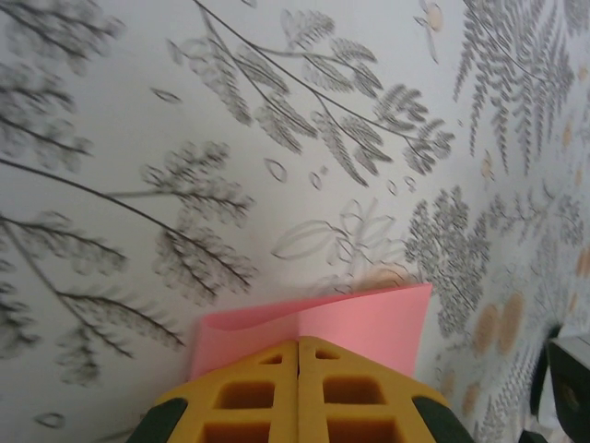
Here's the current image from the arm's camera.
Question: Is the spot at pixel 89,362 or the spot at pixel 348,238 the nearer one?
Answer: The spot at pixel 89,362.

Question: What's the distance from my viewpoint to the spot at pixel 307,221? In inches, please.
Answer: About 3.7 in.

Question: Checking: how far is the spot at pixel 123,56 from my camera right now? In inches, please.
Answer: About 2.4 in.

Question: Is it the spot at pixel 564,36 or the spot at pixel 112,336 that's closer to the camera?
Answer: The spot at pixel 112,336.

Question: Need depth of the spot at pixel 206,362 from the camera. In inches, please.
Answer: About 3.1 in.

